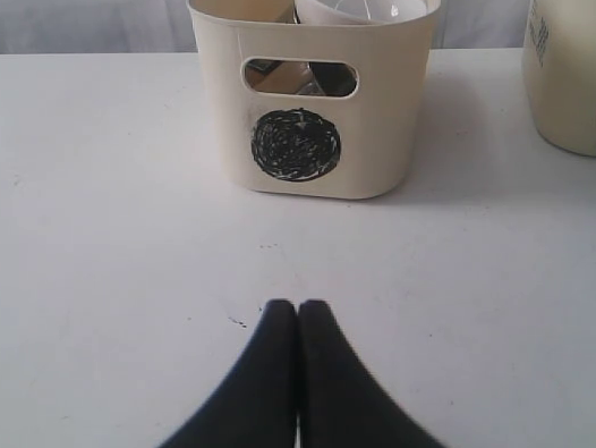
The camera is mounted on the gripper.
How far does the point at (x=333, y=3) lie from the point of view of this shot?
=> 0.465 m.
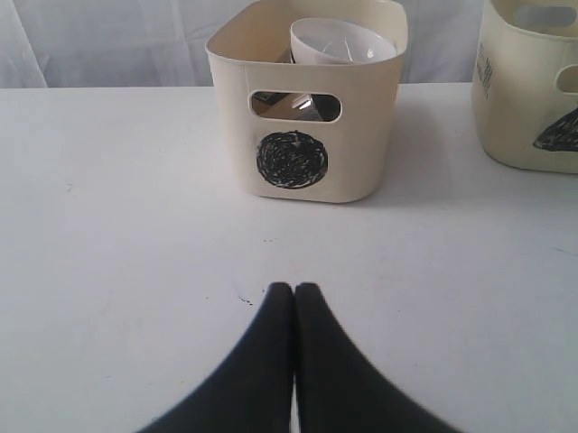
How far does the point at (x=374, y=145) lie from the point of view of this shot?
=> 0.404 m.
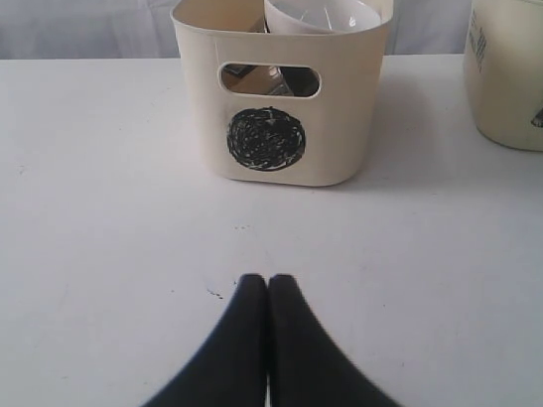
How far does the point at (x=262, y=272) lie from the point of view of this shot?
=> 0.356 m.
